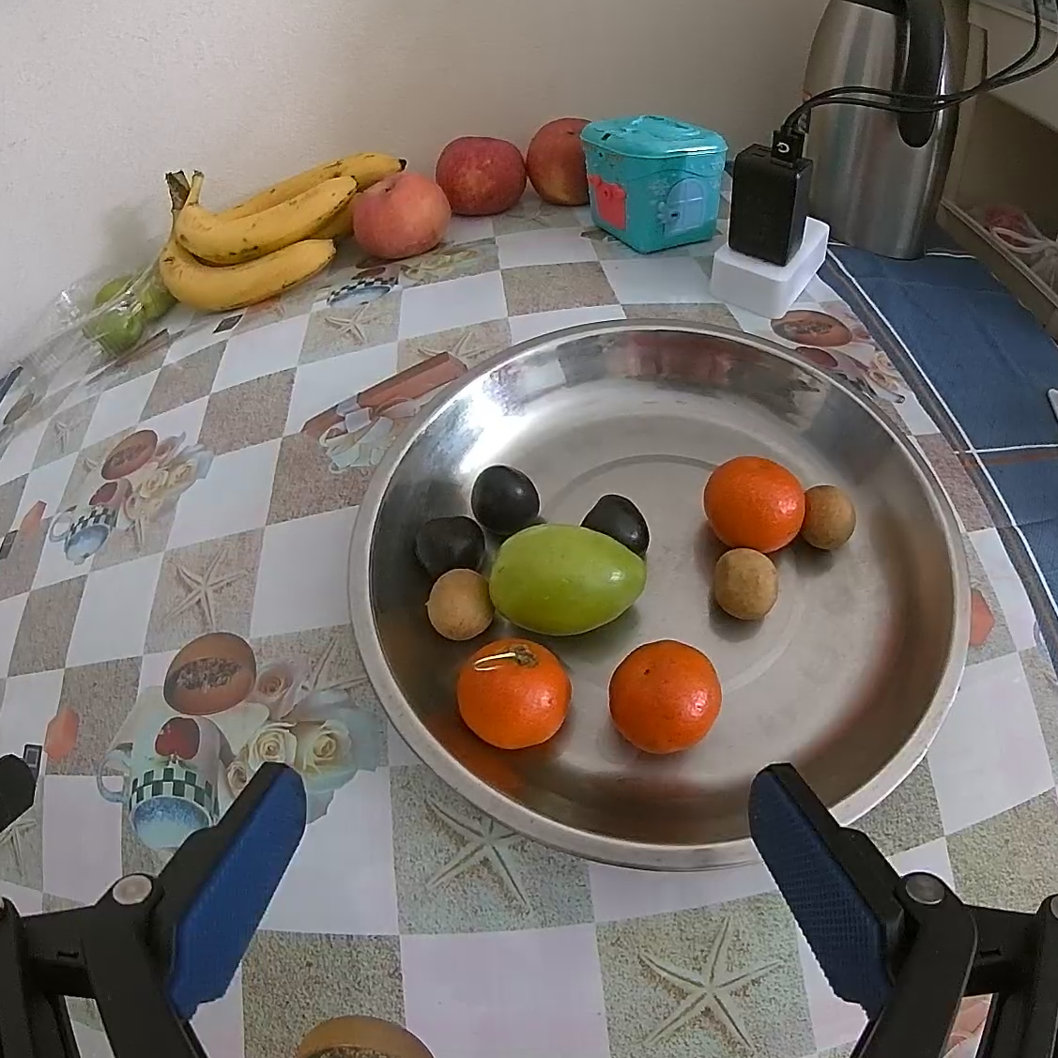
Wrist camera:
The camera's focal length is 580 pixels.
**If a robot correctly reported which side of the green mango at 559,576 the steel kettle at 856,177 is on, what did it report, left or right? Answer in JSON.**
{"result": "right"}

**Would light from a torch held at the green mango at 559,576 have to travel right or left across the picture to reach the white block at 752,283? Answer in JSON.**
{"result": "right"}

**Is it true that the green mango at 559,576 is closer to the camera than the white block at 752,283? Answer in JSON.**
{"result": "yes"}

